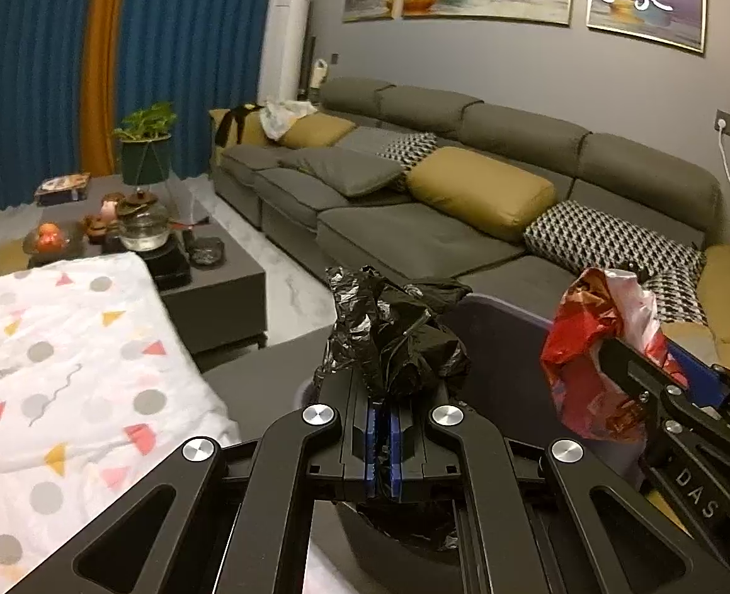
Would you say the spot at pixel (x=345, y=484) sits under 0.3 ft away from the camera? Yes or no? Answer: yes
Camera-to-spot at pixel (x=126, y=270) range (feet)? Just the number. Answer: 1.4
Say which is nearer to the lens: the spot at pixel (x=511, y=376) or the spot at pixel (x=376, y=67). Answer: spot at pixel (x=511, y=376)
camera to the spot at pixel (x=134, y=59) longer than camera to the spot at pixel (x=506, y=74)? Yes or no? Answer: yes
depth from camera for the spot at pixel (x=146, y=26)
Measure in feet. Just the number. Answer: 6.6
Calculate the distance from the spot at pixel (x=126, y=270) to the spot at pixel (x=345, y=484). Measure in feet. Just the number. Answer: 1.6
how far is it the spot at pixel (x=146, y=26) to the spot at pixel (x=376, y=67)
Measure in feet. Just the number. Answer: 6.0
